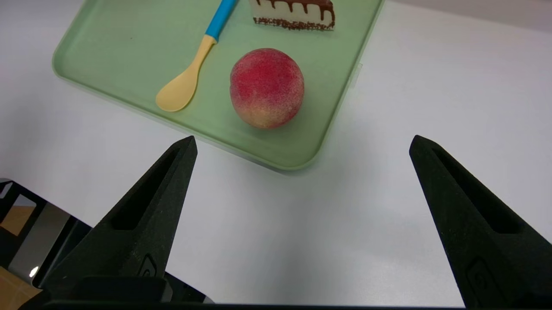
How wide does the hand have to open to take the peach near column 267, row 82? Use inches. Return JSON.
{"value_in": 2.7}

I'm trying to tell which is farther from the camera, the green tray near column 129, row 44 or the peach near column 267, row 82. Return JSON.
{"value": "green tray"}

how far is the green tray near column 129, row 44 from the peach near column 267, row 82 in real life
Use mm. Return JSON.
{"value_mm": 240}

